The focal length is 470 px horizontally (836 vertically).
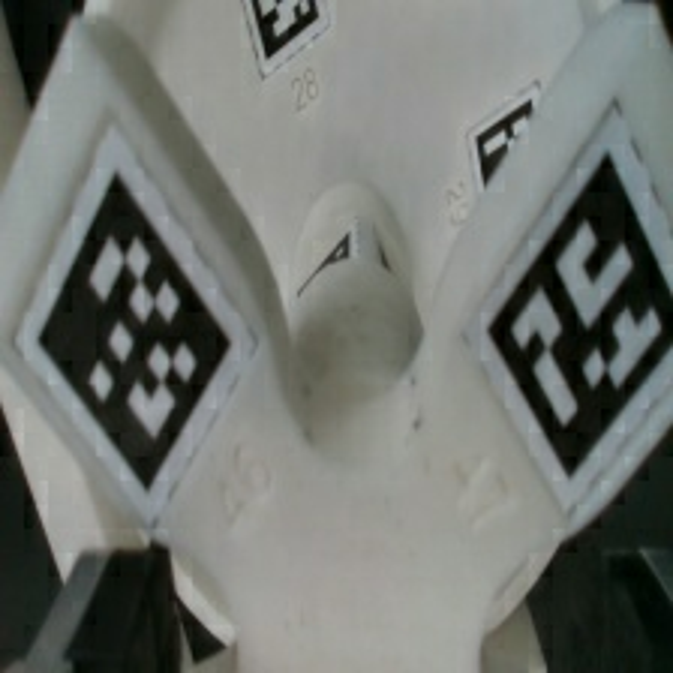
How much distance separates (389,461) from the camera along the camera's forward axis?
0.073 m

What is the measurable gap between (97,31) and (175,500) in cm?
3.9

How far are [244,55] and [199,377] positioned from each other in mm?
112

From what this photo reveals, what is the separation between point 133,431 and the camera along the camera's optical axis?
7.0cm

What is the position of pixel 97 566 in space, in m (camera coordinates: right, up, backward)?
(-0.038, -0.020, -0.074)

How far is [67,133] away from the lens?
0.199 feet

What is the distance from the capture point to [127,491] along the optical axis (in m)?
0.072

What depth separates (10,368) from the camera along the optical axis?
6.8cm

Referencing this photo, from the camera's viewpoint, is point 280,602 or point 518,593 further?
point 518,593

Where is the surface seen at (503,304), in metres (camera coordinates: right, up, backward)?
(0.023, 0.002, -0.066)

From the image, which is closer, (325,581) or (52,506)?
(325,581)

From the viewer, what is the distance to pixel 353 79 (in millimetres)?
166

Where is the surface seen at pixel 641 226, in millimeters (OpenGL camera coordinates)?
(40, 8, -64)

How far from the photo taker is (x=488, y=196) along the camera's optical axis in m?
0.068

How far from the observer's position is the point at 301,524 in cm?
7.5

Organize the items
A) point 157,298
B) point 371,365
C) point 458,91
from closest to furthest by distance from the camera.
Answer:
point 157,298 → point 371,365 → point 458,91

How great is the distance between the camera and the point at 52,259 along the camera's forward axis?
0.212 feet

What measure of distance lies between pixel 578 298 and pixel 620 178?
10 mm

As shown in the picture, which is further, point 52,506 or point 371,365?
point 52,506

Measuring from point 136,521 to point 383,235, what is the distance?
0.377 feet

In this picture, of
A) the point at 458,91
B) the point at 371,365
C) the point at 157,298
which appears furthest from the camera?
the point at 458,91

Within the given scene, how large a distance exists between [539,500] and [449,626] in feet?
0.062
